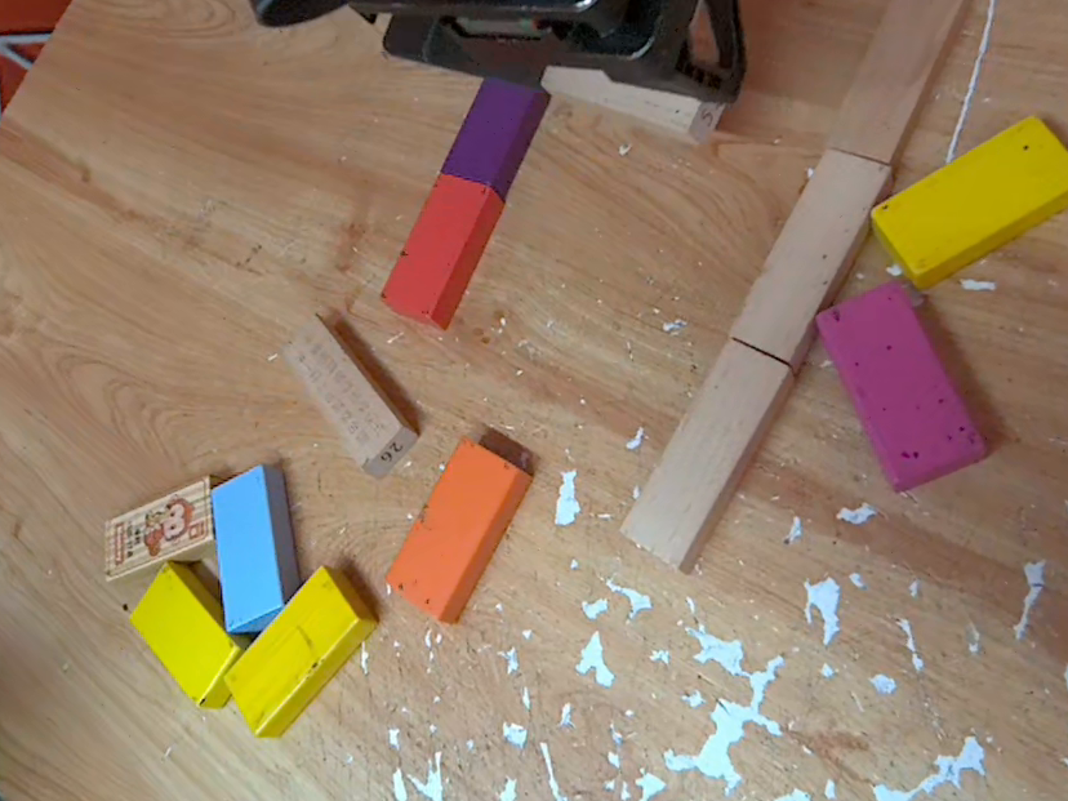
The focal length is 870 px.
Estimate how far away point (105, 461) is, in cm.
43.1
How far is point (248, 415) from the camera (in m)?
0.404
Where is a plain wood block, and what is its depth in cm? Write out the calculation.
Position in the image: (704, 458)
Edge pixels: (651, 552), (765, 354)
Apparent size = √((765 - 651)² + (552 - 354)²) = 228 px
Physical size ≈ 7.6 cm
Distance from the camera = focal length · physical size / apparent size = 870 · 7.6 / 228 = 29.0 cm
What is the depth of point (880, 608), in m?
0.275
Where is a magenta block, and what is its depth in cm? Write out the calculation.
Position in the image: (911, 409)
Edge pixels: (858, 296), (943, 474)
Apparent size = √((943 - 858)² + (474 - 296)²) = 197 px
Physical size ≈ 6.1 cm
Distance from the camera = focal length · physical size / apparent size = 870 · 6.1 / 197 = 26.9 cm
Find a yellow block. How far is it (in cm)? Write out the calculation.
Position in the image: (1014, 178)
Edge pixels: (956, 161), (1004, 243)
Apparent size = √((1004 - 956)² + (243 - 161)²) = 95 px
Physical size ≈ 3.1 cm
Distance from the camera = focal length · physical size / apparent size = 870 · 3.1 / 95 = 28.4 cm
